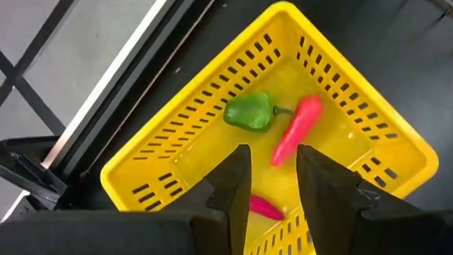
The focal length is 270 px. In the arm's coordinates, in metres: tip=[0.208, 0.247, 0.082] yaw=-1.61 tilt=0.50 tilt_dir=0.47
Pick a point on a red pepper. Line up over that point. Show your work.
Red pepper: at (309, 111)
Spot straight below the gripper: (292, 146)
Error right in the image ≈ 0.011 m
Error up in the image ≈ 0.022 m
Image right, in the arm's axes = (cos(yaw), sin(yaw)) = (cos(-1.61), sin(-1.61)) = (-0.039, -0.999)
Image up, in the arm's axes = (-sin(yaw), cos(yaw)) = (0.999, -0.039)
Move = error right × image right + error up × image up = 0.011 × (-0.039, -0.999) + 0.022 × (0.999, -0.039) = (0.022, -0.012) m
Goal = tip + move = (0.208, 0.247) + (0.022, -0.012) = (0.230, 0.235) m
Distance to move = √(0.022² + (-0.012)²) = 0.025 m
Lined up already (within 0.02 m)? 0.025 ≥ 0.02, so no
